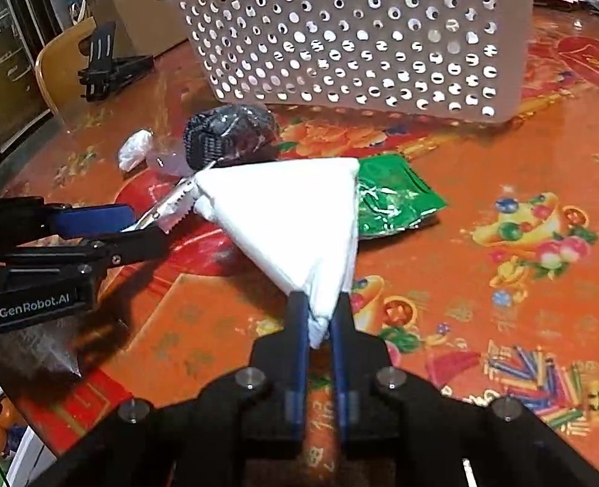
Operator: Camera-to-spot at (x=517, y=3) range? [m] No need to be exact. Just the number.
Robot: 0.15
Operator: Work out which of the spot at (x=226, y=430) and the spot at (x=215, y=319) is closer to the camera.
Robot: spot at (x=226, y=430)
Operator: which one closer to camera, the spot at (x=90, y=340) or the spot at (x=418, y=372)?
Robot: spot at (x=418, y=372)
